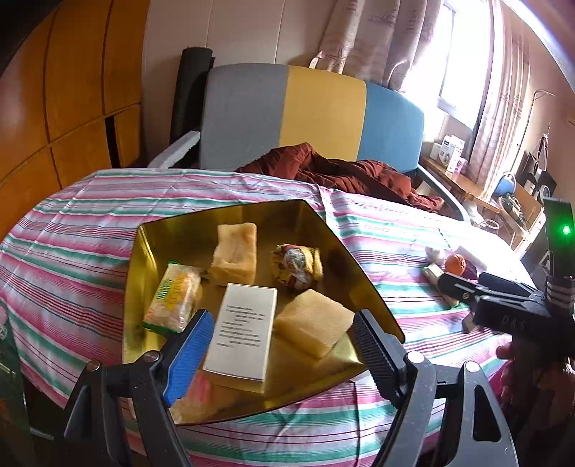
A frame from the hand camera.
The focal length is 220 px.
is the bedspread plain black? no, it's multicolored stripes
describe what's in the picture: A gripper with blue-tipped fingers is over an open bin of assorted items on a striped bed, with a padded headboard, a bunched-up cloth and a window behind.
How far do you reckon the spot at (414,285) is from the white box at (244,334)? ~30.0 cm
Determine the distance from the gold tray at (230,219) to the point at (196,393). I'd say 25.8 cm.
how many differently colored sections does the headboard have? It has three colored sections.
